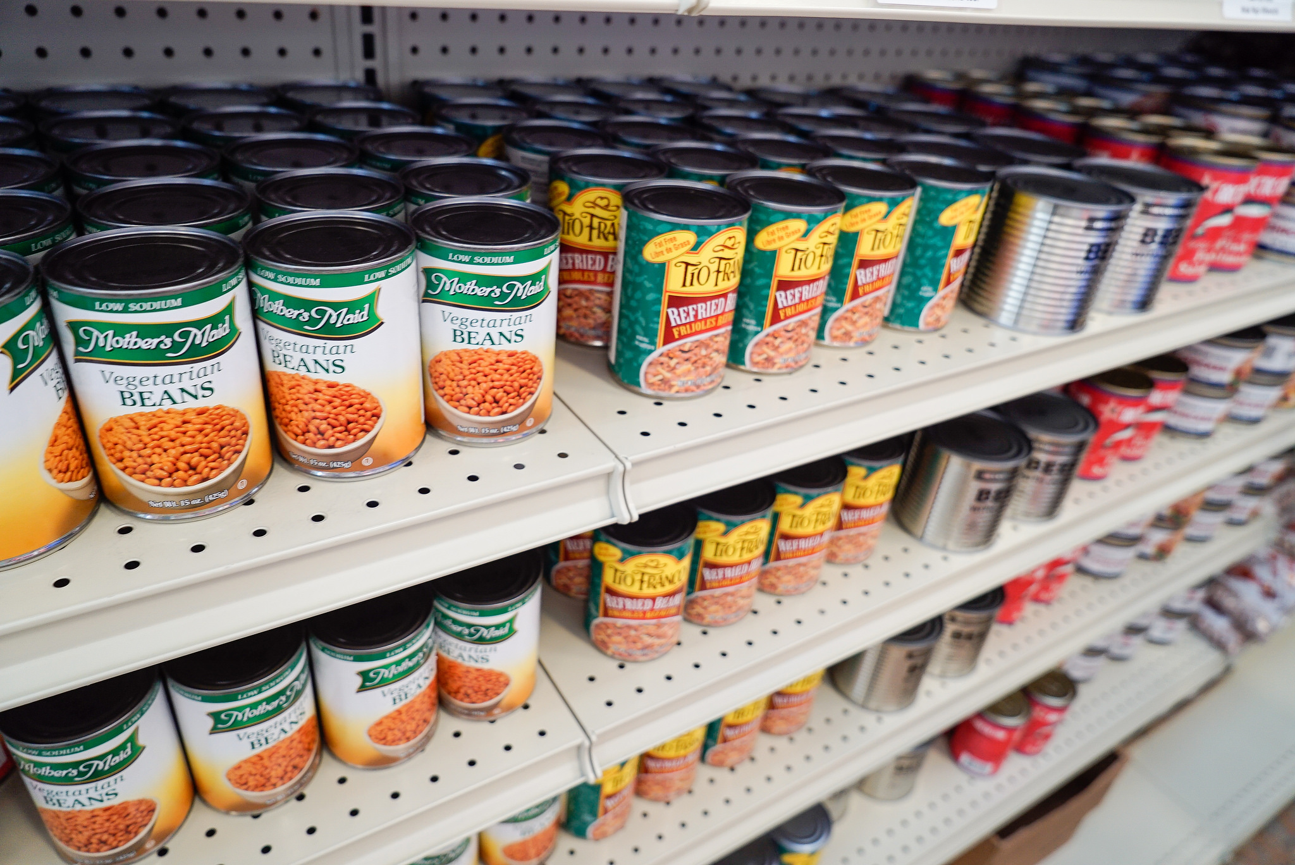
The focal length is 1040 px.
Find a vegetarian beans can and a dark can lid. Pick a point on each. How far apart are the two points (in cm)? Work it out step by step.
Vegetarian beans can: at (162, 368), depth ≈ 39.0 cm
Dark can lid: at (164, 202), depth ≈ 45.4 cm
Gap across the image ≈ 8.2 cm
Depth gap = 45.4 - 39.0 = 6.4 cm
Straight-line distance = √(gap across the image² + depth gap²) = √(8.2² + 6.4²) = 10.4 cm
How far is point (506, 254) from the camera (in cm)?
44.2
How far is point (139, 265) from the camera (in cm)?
40.9
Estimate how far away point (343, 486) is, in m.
0.47
